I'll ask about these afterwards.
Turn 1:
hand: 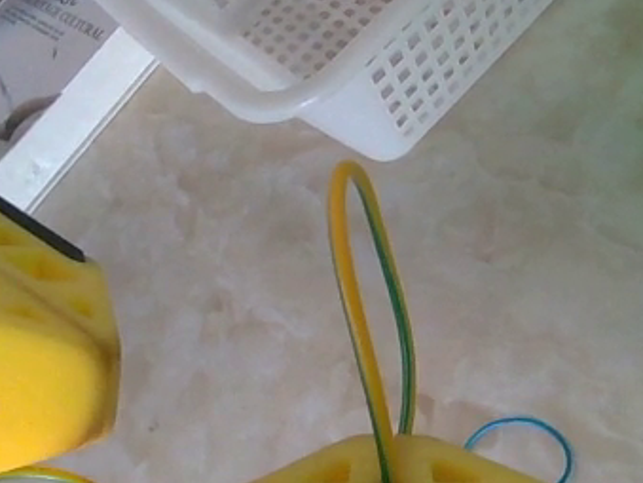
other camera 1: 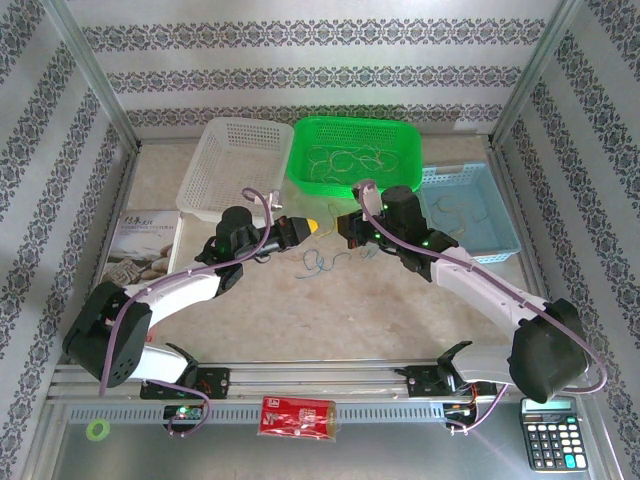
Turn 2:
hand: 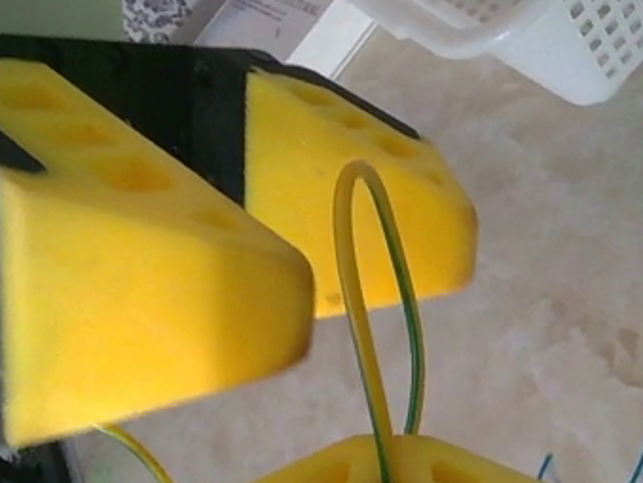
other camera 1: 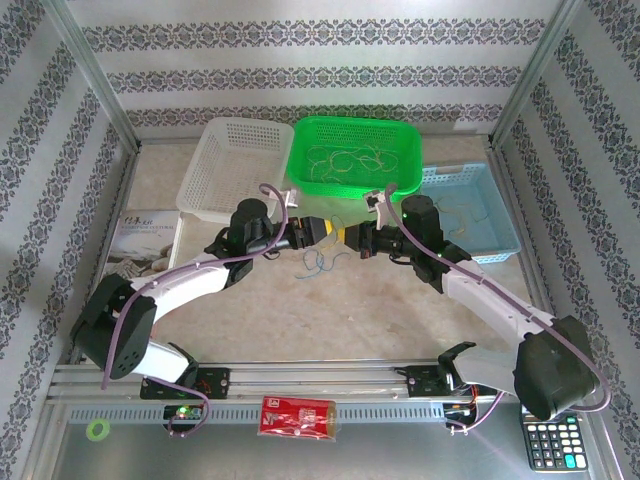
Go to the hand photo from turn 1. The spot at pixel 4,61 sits 551 millimetres from the camera.
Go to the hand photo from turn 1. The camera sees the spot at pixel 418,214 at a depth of 360 millimetres.
